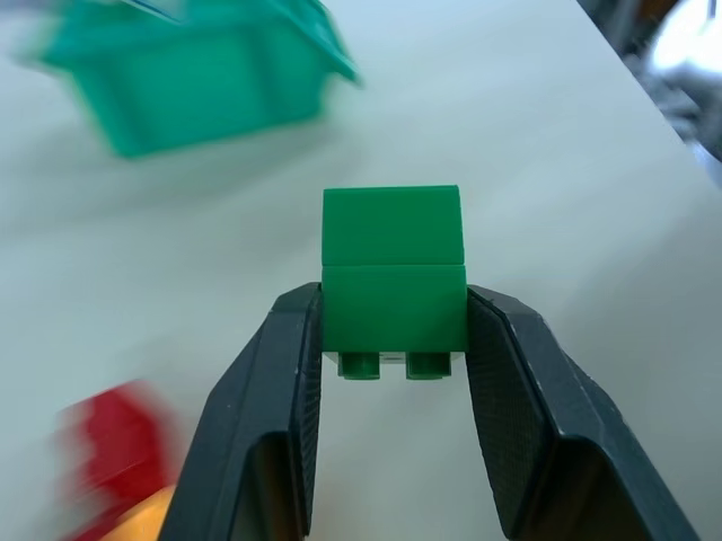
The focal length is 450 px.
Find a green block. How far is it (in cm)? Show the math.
Location: (393, 280)
Edge pixels: (394, 187), (394, 352)
Span in pixels = 352 - 187 = 165 px
True span ~ 3.6 cm
Distance from the camera = focal length * true span / span in pixels = 450 * 3.6 / 165 = 9.8 cm
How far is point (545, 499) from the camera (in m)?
0.061
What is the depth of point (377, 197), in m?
0.099
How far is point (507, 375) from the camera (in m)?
0.068
